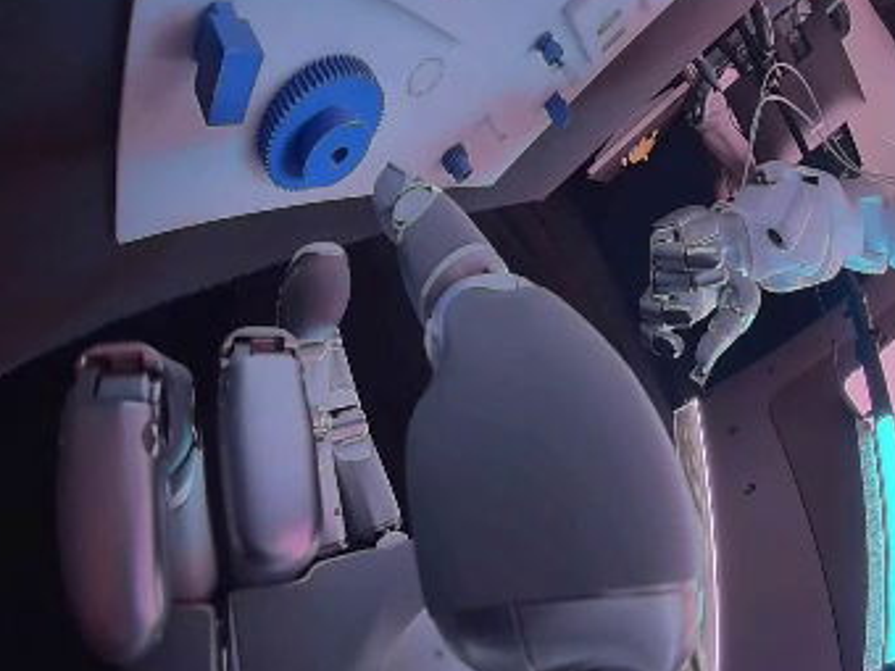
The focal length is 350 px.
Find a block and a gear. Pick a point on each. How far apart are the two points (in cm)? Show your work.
Block: pixel (227, 59), depth: about 7.3 cm
Gear: pixel (322, 122), depth: about 12.9 cm
Offset in the image plane: about 1.7 cm
Depth offset = 12.9 - 7.3 = 5.6 cm
Straight-line distance = sqrt(offset in the image plane^2 + depth offset^2) = sqrt(1.7^2 + 5.6^2) = 5.9 cm
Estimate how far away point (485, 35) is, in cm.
16.0
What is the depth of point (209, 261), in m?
0.193
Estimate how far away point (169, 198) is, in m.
0.127
